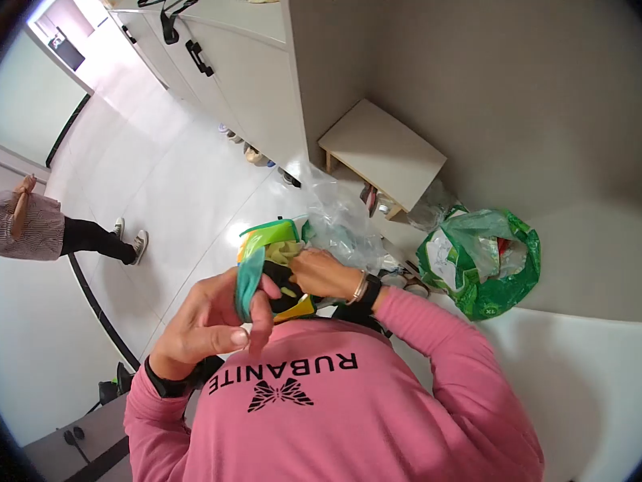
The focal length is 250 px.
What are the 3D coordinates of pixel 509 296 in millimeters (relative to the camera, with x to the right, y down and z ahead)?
(484, 145, 488)

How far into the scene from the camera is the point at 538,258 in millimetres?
425

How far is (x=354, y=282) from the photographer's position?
352 mm

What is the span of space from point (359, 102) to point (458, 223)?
18.84 inches

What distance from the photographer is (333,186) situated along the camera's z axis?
0.848 metres

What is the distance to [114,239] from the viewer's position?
1.311 meters

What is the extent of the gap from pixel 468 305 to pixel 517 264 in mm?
241

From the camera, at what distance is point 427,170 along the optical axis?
647 millimetres

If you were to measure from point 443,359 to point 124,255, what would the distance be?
1815 millimetres

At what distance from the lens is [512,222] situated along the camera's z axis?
45.1cm

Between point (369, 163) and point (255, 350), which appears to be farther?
point (369, 163)

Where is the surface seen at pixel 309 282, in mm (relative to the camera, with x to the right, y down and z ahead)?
(-17, 65, 378)

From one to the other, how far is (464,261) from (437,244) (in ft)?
0.882

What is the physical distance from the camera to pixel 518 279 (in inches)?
20.17

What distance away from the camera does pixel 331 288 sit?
357 mm

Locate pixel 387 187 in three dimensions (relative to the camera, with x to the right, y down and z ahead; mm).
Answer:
(188, -151, 671)

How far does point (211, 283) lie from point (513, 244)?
858mm

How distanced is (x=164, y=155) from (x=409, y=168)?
1681 millimetres

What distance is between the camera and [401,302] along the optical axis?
0.335 meters
